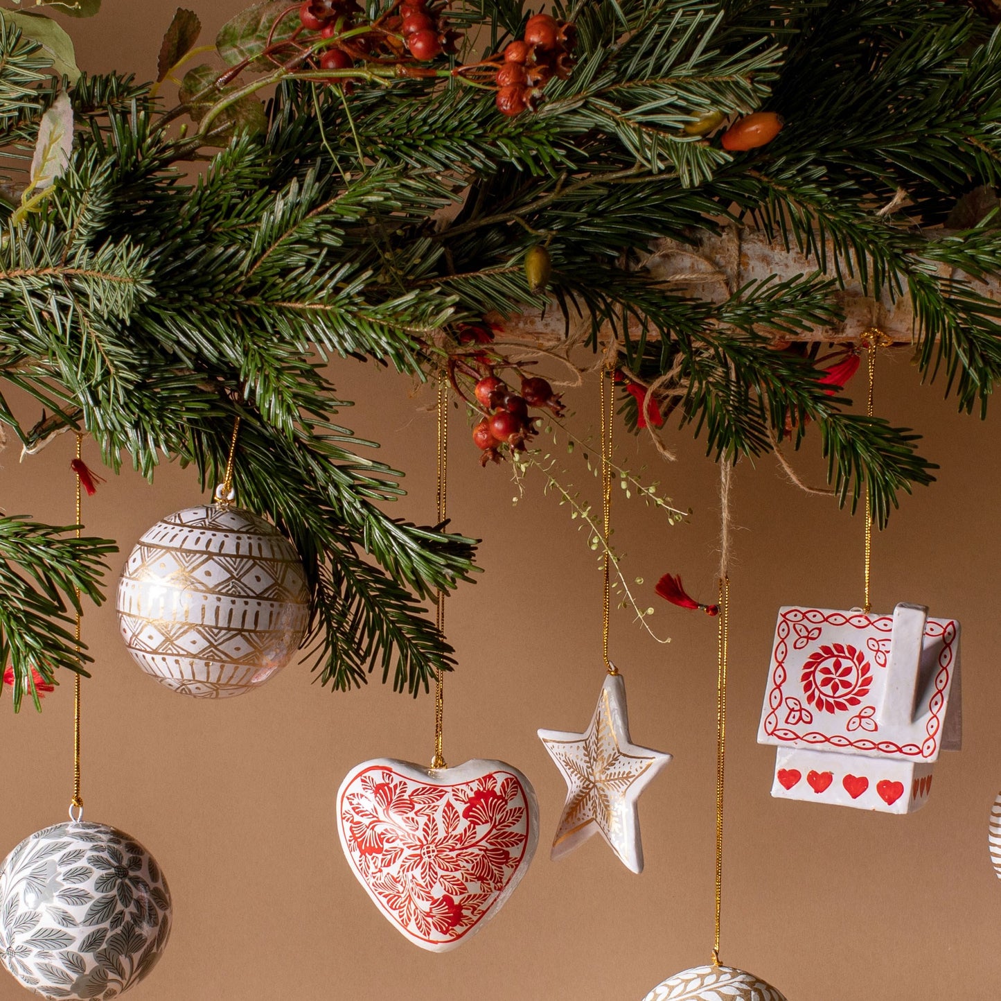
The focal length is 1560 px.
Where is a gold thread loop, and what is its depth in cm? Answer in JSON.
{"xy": [440, 595], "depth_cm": 65.5}
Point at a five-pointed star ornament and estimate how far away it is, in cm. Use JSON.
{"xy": [603, 778], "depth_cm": 62.3}
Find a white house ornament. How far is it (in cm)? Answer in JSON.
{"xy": [862, 706], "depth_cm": 58.2}
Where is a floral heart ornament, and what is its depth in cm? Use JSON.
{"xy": [438, 843], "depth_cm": 60.2}
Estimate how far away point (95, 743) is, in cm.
83.2
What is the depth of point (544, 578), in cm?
82.8
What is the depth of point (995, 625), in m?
0.795
